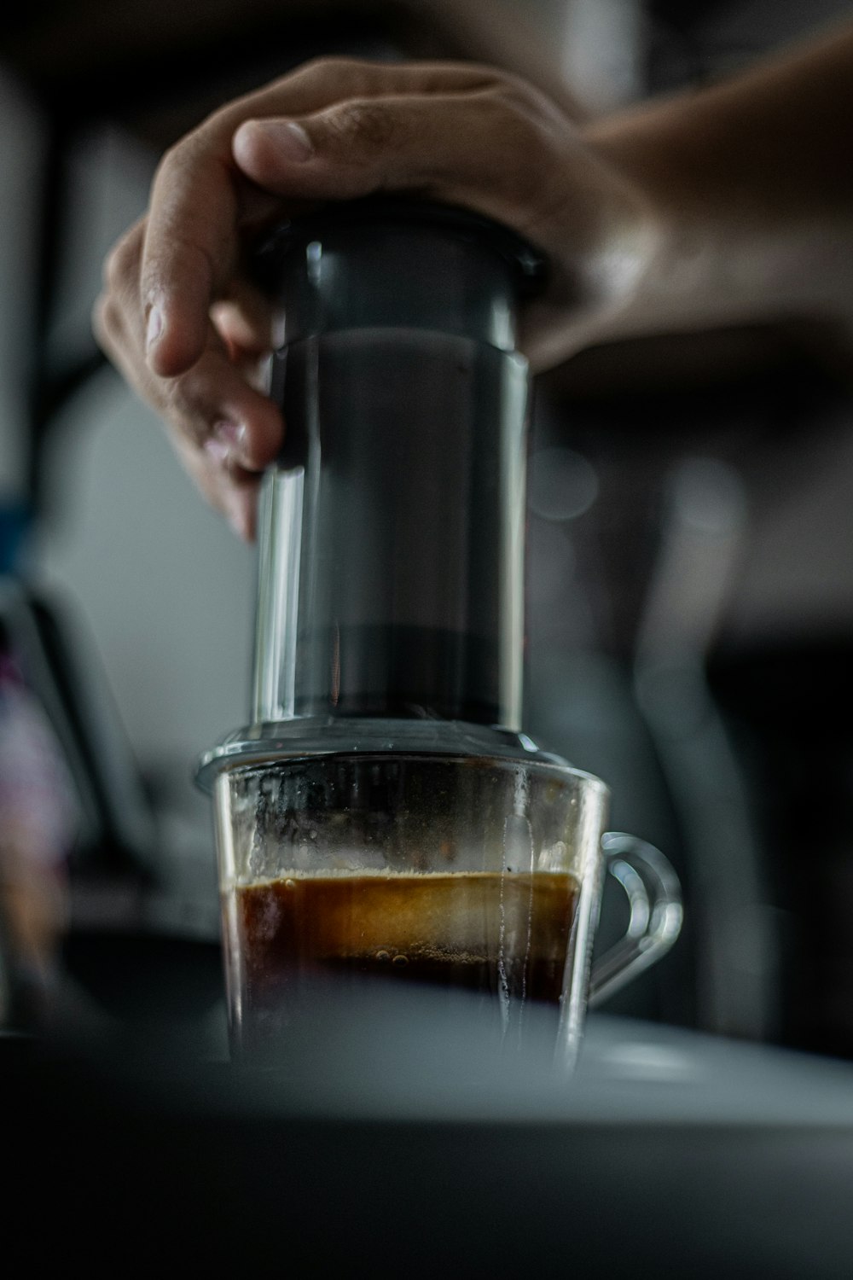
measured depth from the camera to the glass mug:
0.509 meters
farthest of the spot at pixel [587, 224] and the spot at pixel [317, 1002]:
the spot at pixel [587, 224]
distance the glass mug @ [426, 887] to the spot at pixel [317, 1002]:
0.039 meters
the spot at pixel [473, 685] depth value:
0.540 meters
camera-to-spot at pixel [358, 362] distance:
0.553 meters
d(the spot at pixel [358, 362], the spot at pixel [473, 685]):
0.094 meters
